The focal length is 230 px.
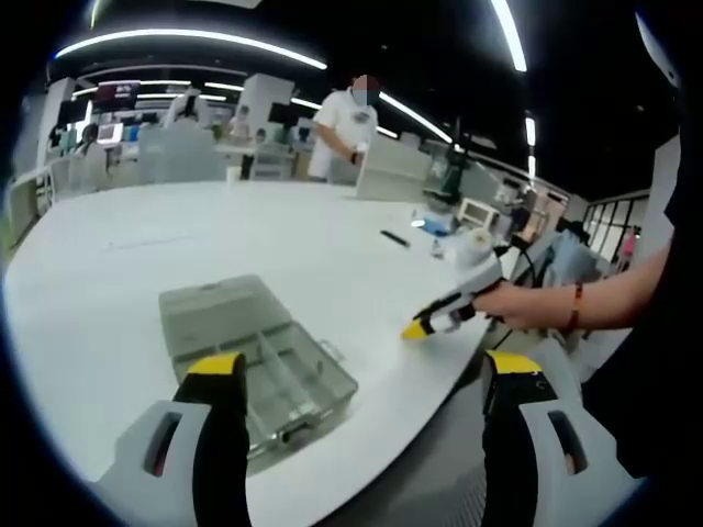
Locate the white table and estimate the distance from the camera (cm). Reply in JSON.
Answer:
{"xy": [220, 242], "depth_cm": 46.6}

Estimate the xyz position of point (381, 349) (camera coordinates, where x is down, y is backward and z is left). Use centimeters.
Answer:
(13.9, -32.7, -3.0)

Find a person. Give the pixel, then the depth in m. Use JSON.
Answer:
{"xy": [343, 126], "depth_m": 1.486}

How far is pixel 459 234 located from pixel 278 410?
3.601 feet

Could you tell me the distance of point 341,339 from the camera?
326mm

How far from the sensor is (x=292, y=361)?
22.3 centimetres

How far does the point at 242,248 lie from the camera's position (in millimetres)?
470

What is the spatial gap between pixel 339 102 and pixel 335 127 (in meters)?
0.205

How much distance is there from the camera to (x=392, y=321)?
1.300 feet

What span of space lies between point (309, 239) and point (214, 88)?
5.111 meters

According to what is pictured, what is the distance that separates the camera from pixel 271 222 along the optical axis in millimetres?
647

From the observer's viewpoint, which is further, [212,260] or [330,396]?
[212,260]

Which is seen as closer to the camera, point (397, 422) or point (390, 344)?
point (397, 422)

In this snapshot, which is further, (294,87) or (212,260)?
(294,87)

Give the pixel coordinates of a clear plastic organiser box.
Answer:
(275, 379)

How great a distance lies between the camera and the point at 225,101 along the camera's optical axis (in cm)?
343.8

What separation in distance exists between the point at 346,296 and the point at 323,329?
10.2cm

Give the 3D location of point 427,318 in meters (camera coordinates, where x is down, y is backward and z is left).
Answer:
(0.093, -0.325, -0.097)

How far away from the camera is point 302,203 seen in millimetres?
902

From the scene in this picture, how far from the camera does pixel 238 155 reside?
2512 millimetres
